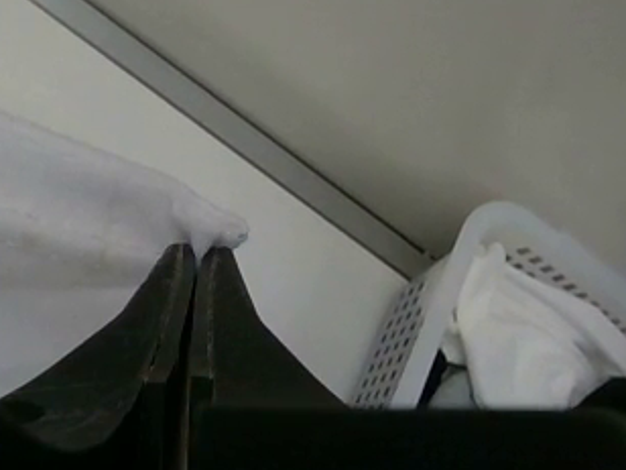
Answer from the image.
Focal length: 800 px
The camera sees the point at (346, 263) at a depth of 536 millimeters.
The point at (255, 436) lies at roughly 34 millimeters from the camera.
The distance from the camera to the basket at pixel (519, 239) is 488 millimeters.
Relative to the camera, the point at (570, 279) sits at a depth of 508 millimeters.
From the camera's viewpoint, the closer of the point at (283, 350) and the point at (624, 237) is the point at (283, 350).
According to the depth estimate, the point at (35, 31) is 440 millimeters from the camera.
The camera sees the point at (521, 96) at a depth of 395 millimeters.
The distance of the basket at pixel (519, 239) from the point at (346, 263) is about 112 millimeters.
